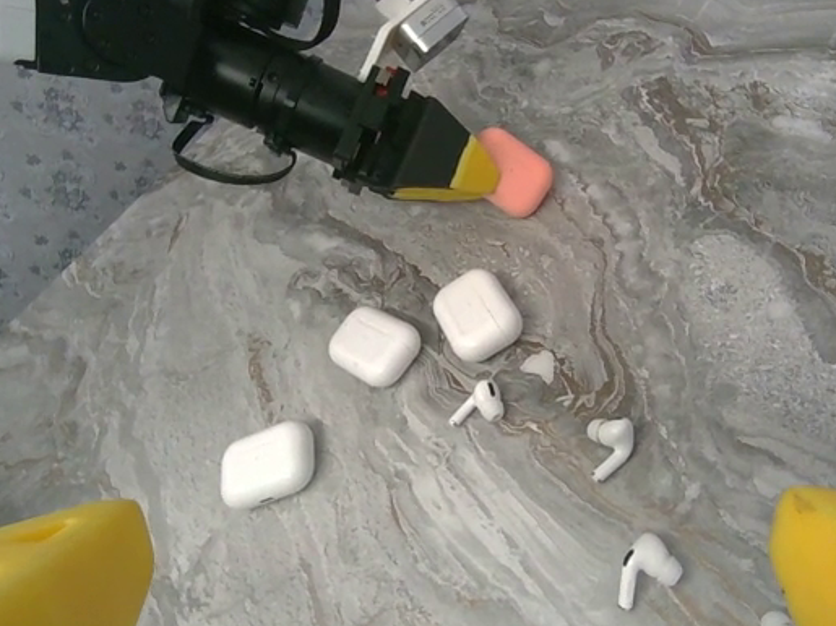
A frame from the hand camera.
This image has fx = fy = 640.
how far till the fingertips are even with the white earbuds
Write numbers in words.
seventeen centimetres
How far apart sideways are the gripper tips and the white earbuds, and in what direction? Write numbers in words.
right by eight centimetres
